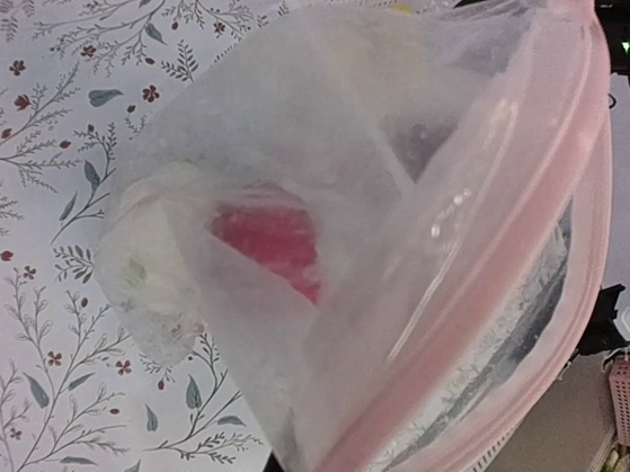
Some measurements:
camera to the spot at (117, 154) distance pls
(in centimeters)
Roughly 30 cm.
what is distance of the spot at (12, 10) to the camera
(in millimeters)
Roughly 259 mm.
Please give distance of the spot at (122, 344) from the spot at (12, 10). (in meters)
Roughly 0.35 m.
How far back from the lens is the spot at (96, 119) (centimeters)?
Roughly 30 cm.
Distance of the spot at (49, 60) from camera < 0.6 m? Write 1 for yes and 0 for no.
1
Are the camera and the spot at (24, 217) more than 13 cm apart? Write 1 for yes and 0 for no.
1
